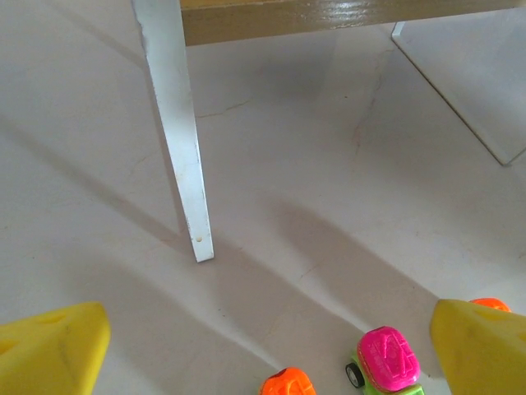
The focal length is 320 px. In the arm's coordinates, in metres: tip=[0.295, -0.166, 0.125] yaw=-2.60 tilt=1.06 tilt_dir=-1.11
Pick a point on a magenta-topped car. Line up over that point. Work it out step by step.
Magenta-topped car: at (384, 366)
Going straight down, the gripper lands at: (245, 367)
Offset right in the picture ≈ 0.068 m
Offset up in the picture ≈ -0.004 m
Picture right, in the arm's axes = (cos(yaw), sin(yaw)) = (cos(-2.60), sin(-2.60)) = (-0.857, -0.516)
Picture up, in the arm's axes = (-sin(yaw), cos(yaw)) = (0.516, -0.857)
Move = offset right · picture right + offset up · picture up = 0.068 · (-0.857, -0.516) + (-0.004) · (0.516, -0.857) = (-0.060, -0.032) m
Target = tip + move = (0.295, -0.166) + (-0.060, -0.032) = (0.235, -0.198) m
Distance to move = √((-0.060)² + (-0.032)²) = 0.068 m
Lined up before moving (within 0.02 m)? 0.068 ≥ 0.02, so no
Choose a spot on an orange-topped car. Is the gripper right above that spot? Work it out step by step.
Orange-topped car: at (291, 382)
Going straight down, the gripper lands at: (245, 367)
Offset right in the picture ≈ 0.019 m
Offset up in the picture ≈ -0.010 m
Picture right, in the arm's axes = (cos(yaw), sin(yaw)) = (cos(-2.60), sin(-2.60)) = (-0.857, -0.516)
Picture up, in the arm's axes = (-sin(yaw), cos(yaw)) = (0.516, -0.857)
Move = offset right · picture right + offset up · picture up = 0.019 · (-0.857, -0.516) + (-0.010) · (0.516, -0.857) = (-0.021, -0.001) m
Target = tip + move = (0.295, -0.166) + (-0.021, -0.001) = (0.274, -0.167) m
Distance to move = √((-0.021)² + (-0.001)²) = 0.021 m
Lined up (within 0.02 m)? 0.021 ≥ 0.02, so no
